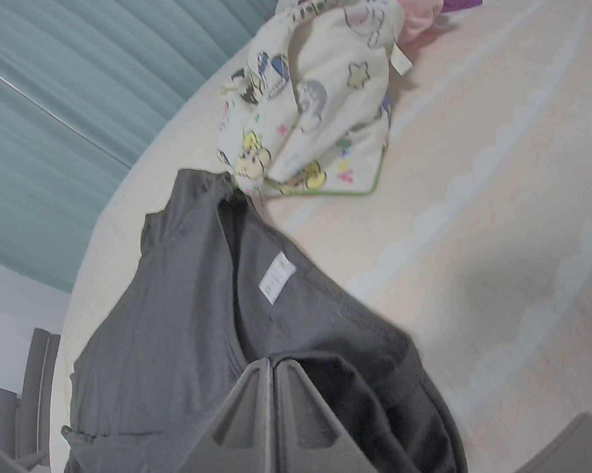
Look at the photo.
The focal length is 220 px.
(1) whats closer to the camera the spot at (116, 223) or the spot at (179, 74)
Solution: the spot at (116, 223)
(2) the camera and the spot at (209, 243) more than 4 inches apart? (yes/no)
Solution: yes
(3) Which would the camera see as farther away: the spot at (90, 275) or the spot at (217, 308)?
Solution: the spot at (90, 275)
(4) How distant is the spot at (209, 243) from the spot at (217, 308)? Report lengths in inches.
Solution: 2.6 inches
(5) Is it the spot at (120, 112) or the spot at (175, 174) that's farther from the camera?
Solution: the spot at (120, 112)
